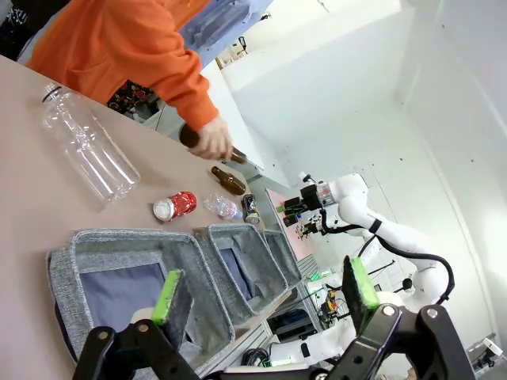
Jaw opening for the red can?
(A) 6.8cm
(B) 4.7cm
(C) 3.2cm
B
Depth to the red can, please.
(A) 35.2cm
(B) 60.5cm
B
